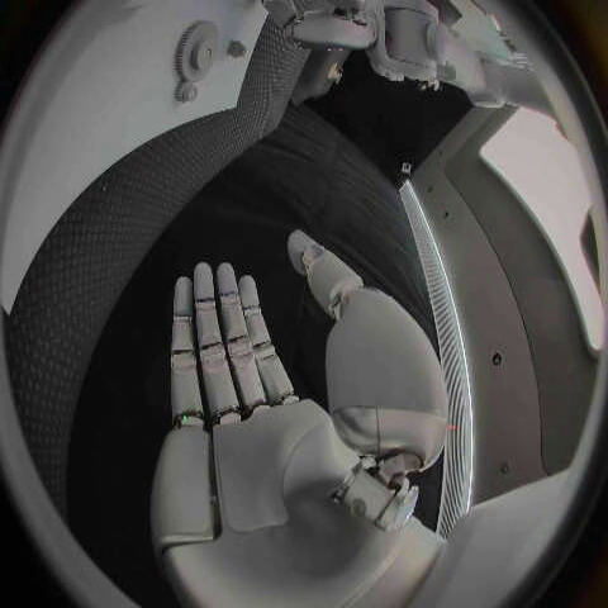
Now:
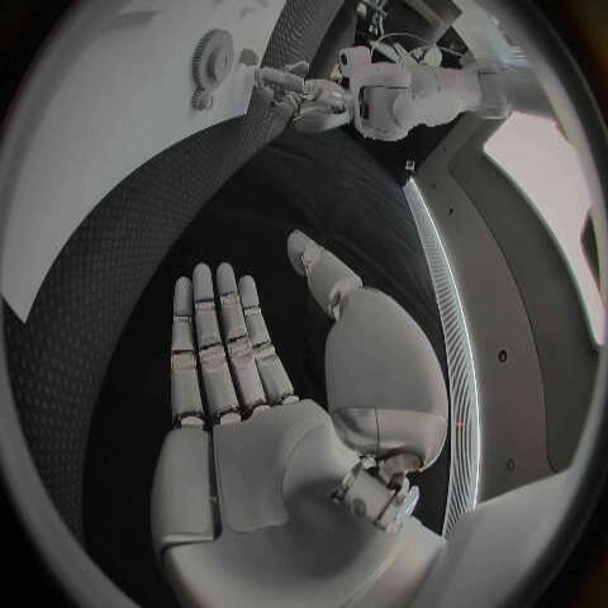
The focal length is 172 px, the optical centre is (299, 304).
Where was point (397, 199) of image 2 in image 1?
[393, 201]
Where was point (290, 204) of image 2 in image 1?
[284, 203]
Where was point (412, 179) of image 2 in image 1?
[408, 181]
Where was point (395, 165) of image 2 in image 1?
[392, 167]
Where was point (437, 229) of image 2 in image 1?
[433, 233]
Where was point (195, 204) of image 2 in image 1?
[181, 199]
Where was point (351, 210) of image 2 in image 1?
[346, 211]
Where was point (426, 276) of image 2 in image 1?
[421, 279]
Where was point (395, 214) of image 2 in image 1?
[391, 216]
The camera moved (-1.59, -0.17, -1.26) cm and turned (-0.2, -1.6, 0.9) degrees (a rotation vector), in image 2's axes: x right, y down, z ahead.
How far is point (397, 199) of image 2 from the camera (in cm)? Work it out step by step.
Match in image 1: (393, 201)
Lens distortion: too large to triangulate
Depth by eye ≈ 190.9 cm
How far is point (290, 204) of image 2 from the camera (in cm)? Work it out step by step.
Match in image 1: (284, 203)
Lens distortion: too large to triangulate
Depth by eye ≈ 89.0 cm
